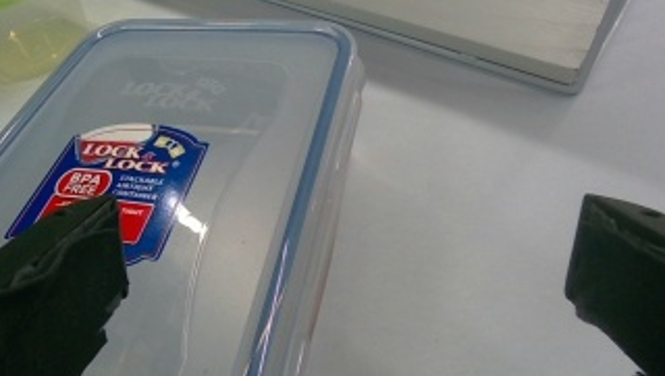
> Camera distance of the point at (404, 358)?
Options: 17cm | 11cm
17cm
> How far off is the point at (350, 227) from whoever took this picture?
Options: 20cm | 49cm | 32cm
20cm
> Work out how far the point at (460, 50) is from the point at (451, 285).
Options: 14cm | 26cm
14cm
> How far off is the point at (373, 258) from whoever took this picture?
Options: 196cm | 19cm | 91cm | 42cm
19cm
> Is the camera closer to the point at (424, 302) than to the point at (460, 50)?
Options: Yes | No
Yes
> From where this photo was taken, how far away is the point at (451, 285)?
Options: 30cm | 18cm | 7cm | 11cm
18cm
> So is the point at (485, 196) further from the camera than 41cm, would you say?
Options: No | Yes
No
